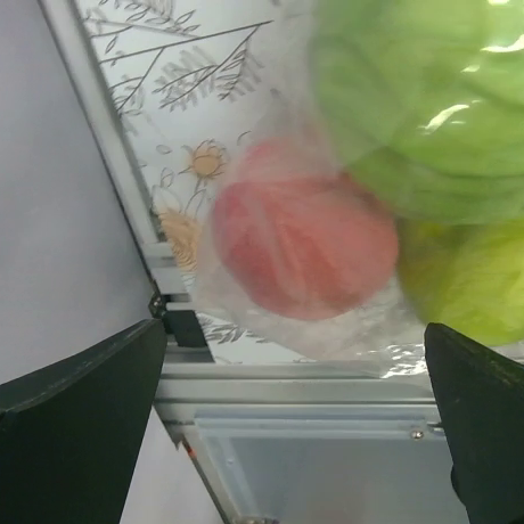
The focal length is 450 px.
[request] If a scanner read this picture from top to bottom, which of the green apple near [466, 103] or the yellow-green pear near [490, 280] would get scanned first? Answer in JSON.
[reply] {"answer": "the green apple"}
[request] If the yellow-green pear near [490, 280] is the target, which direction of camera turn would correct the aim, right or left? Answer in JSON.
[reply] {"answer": "right"}
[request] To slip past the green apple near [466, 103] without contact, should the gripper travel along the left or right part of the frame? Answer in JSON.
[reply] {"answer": "left"}
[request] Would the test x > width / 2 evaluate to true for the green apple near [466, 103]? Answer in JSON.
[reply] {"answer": "yes"}
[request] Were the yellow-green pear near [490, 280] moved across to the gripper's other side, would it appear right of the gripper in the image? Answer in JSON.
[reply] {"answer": "no"}
